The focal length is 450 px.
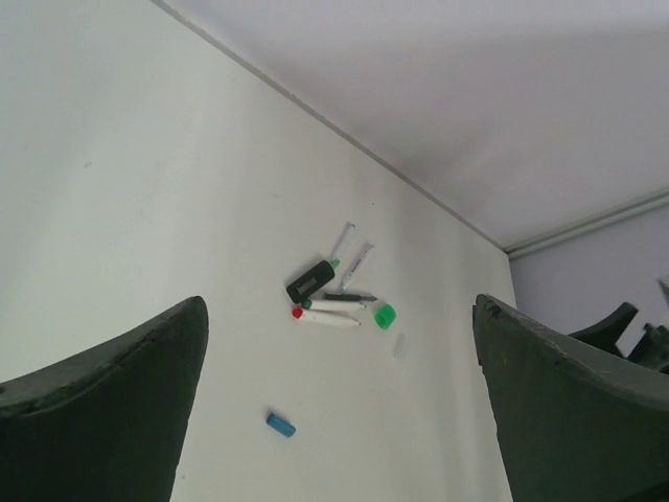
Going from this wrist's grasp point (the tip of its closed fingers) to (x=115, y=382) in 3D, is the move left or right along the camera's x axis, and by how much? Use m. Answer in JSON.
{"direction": "left", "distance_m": 0.046}

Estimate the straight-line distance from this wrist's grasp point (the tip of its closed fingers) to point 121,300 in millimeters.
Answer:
311

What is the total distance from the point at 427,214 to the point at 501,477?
1.509 ft

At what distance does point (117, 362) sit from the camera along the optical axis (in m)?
0.09

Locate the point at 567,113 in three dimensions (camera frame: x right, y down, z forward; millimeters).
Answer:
(368, -218, 699)

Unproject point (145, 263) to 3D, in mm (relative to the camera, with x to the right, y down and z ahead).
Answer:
(-176, 11, 423)

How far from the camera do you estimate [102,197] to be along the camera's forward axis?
0.41 m

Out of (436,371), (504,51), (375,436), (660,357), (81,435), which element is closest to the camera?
(81,435)

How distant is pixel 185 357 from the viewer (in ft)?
0.42

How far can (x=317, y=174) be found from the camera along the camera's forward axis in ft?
2.12

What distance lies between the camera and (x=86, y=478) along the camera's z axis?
0.263 ft

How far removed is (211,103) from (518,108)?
0.46m

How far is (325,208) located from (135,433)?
1.785 feet

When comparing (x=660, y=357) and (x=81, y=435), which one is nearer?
(x=81, y=435)

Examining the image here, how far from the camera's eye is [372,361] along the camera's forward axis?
594 mm

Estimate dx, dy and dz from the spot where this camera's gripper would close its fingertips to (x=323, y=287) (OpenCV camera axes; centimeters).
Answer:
(-1.6, 2.8, 42.4)

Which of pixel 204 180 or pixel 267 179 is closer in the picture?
pixel 204 180

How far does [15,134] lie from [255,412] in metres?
0.33

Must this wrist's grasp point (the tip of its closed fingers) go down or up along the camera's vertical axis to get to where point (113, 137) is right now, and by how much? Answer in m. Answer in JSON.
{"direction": "up", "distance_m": 0.130}

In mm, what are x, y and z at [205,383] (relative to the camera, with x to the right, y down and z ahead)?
(-121, 124, 423)

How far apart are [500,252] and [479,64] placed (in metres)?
0.50

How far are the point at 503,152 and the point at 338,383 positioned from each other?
504mm

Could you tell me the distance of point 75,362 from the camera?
9.3 centimetres

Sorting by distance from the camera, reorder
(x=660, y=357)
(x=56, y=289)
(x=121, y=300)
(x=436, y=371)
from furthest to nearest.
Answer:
(x=436, y=371) → (x=660, y=357) → (x=121, y=300) → (x=56, y=289)

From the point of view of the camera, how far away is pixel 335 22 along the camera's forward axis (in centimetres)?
57.9

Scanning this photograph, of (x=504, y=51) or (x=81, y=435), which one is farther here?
(x=504, y=51)

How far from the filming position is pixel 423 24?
22.70 inches
